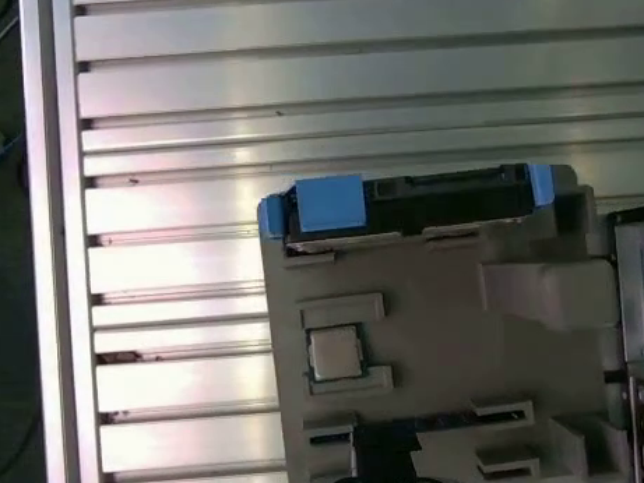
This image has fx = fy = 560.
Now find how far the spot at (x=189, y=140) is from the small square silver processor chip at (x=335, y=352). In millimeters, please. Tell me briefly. The distance is about 174 mm.
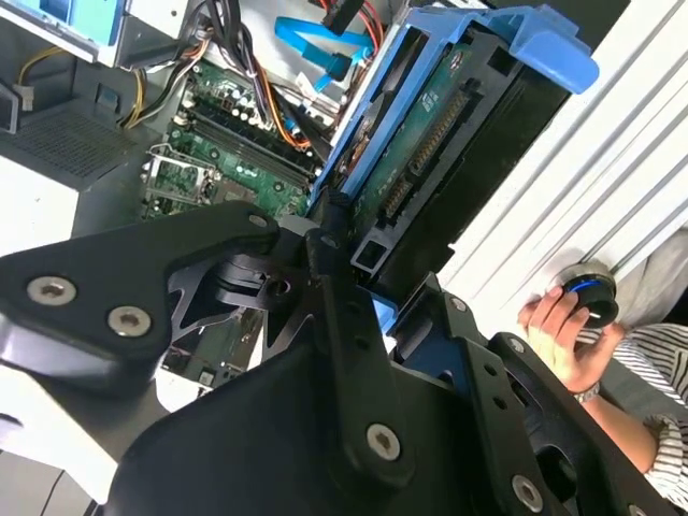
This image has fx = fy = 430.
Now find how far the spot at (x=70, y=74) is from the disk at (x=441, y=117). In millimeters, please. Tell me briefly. The distance is about 453 mm.
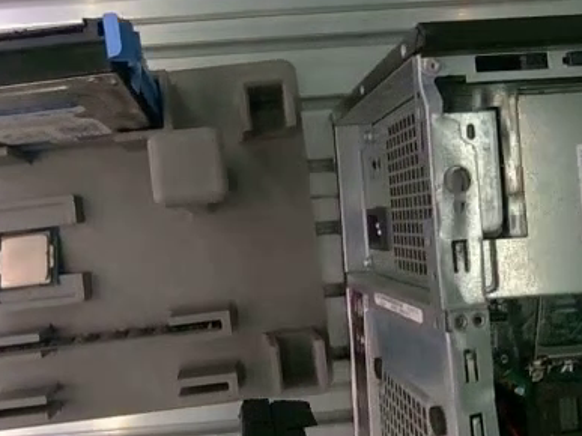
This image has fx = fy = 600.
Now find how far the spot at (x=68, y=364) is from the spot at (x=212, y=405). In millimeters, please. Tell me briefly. The distance is about 93 mm.
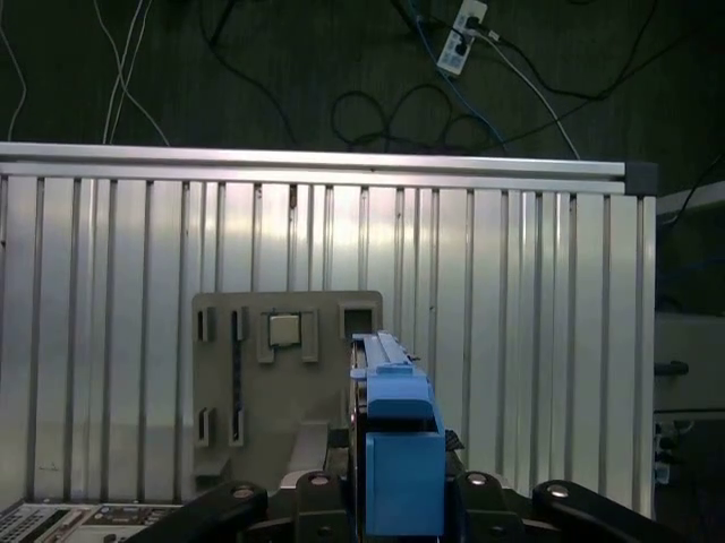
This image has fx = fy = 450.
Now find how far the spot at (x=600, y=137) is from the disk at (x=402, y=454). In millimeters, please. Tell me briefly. The distance is about 1531 mm.
